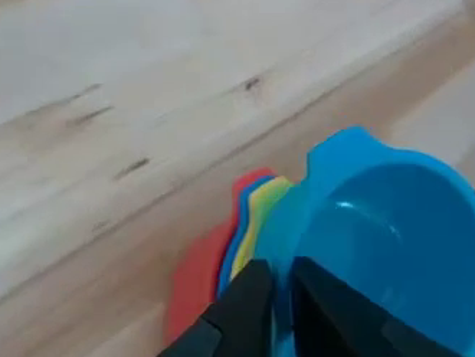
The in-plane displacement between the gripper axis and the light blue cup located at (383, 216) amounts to 0.033 m right and 0.003 m up.
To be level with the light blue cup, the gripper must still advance 0.032 m.
